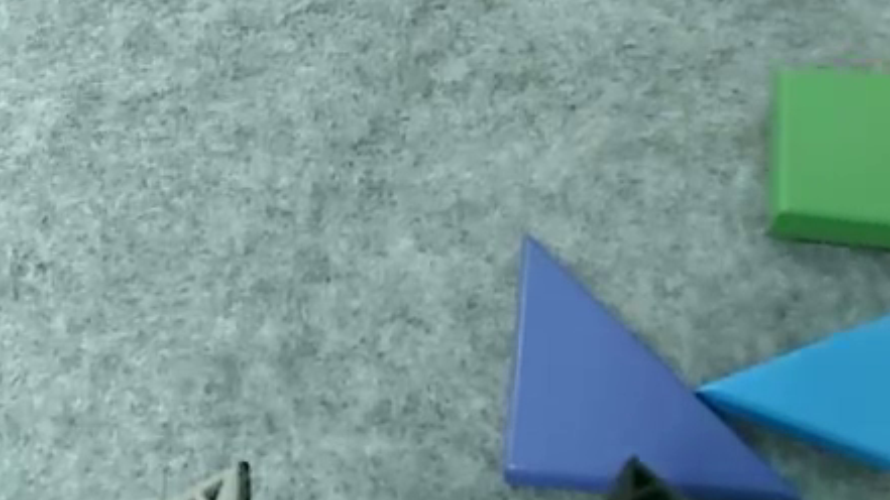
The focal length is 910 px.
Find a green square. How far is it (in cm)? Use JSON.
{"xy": [880, 156], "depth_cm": 14.8}
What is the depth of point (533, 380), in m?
0.142
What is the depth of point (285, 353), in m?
0.163
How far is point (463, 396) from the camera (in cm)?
15.5
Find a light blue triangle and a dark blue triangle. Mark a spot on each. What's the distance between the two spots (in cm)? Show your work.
Light blue triangle: at (856, 382), depth: about 13.5 cm
Dark blue triangle: at (594, 396), depth: about 14.0 cm
Difference in the image plane: about 3.7 cm
Depth difference = 14.0 - 13.5 = 0.5 cm
Straight-line distance = sqrt(difference in the image plane^2 + depth difference^2) = sqrt(3.7^2 + 0.5^2) = 3.7 cm
